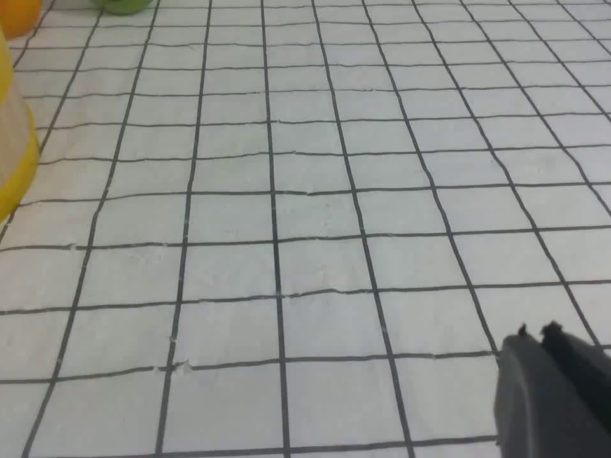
Q1. Which is closer to the camera if you compare the checked cloth at pixel <340, 190> and point <456, 38>?
A1. The checked cloth at pixel <340, 190>

Q2. Distance of the checked cloth at pixel <340, 190> relative to point <456, 38>, in centimetres?
A2. 23.4cm

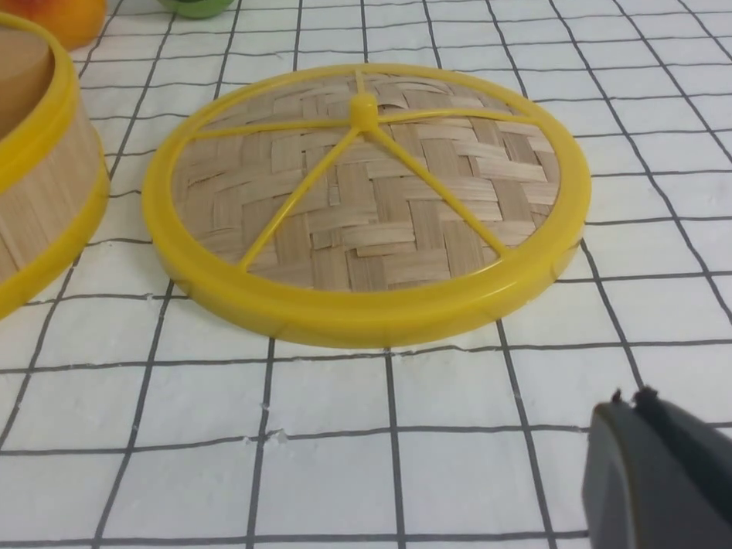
Q3. Which is closer to the camera if you compare the lid at pixel <364, 199> and point <612, 448>?
A3. Point <612, 448>

Q4. Distance of point <151, 317> relative to the lid at pixel <364, 199>, in centimetres?
A4. 10.8cm

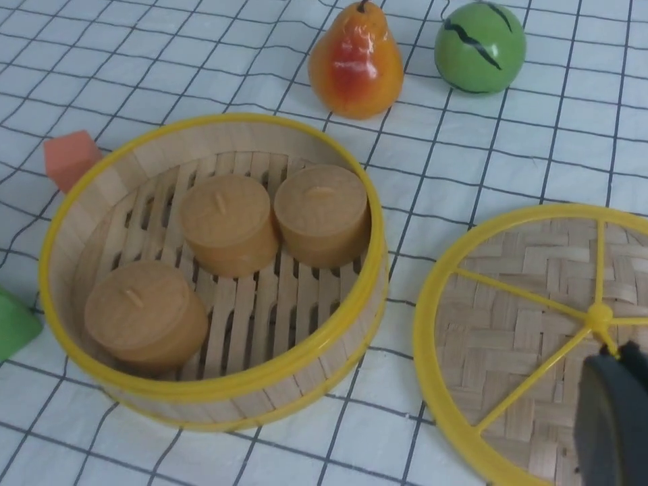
Q5. Which is closer to the camera if you compare point <3, 65> and the round yellow-rimmed bamboo steamer basket at pixel <204, 391>?
A5. The round yellow-rimmed bamboo steamer basket at pixel <204, 391>

Q6. Distance of point <219, 450> relative to the round yellow-rimmed bamboo steamer basket at pixel <204, 391>, in centimetres?
A6. 6.5cm

